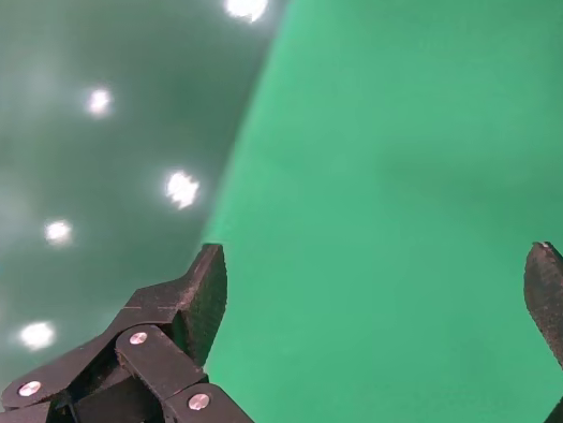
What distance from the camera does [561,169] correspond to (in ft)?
0.688

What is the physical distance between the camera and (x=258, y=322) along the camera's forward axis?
0.337 meters

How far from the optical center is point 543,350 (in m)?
0.219

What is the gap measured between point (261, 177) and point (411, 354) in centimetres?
15.3

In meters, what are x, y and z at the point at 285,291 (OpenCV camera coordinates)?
(0.004, 0.055, 0.320)

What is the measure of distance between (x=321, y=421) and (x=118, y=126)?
289 millimetres

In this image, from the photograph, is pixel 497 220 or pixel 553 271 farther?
pixel 497 220

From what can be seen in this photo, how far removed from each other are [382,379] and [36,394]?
8.73 inches

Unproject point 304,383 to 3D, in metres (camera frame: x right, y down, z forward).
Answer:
(0.016, 0.118, 0.315)

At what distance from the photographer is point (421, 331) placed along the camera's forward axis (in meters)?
0.260

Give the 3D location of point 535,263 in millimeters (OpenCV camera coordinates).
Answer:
(81, 16, 139)

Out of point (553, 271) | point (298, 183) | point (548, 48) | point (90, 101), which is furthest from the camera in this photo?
point (90, 101)

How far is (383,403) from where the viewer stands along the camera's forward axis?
27.8 cm

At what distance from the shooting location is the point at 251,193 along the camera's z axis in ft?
1.094

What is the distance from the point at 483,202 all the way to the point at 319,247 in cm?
10.9

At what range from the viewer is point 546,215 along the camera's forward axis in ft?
0.704

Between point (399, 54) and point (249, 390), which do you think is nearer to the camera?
point (399, 54)

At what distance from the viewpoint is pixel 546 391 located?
0.720ft

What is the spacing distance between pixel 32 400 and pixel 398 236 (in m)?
0.208

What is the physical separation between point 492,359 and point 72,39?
0.430 meters

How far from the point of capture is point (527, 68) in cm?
21.6

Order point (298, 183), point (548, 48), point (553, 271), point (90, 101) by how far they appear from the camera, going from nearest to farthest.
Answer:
point (553, 271) → point (548, 48) → point (298, 183) → point (90, 101)

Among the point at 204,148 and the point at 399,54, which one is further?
the point at 204,148
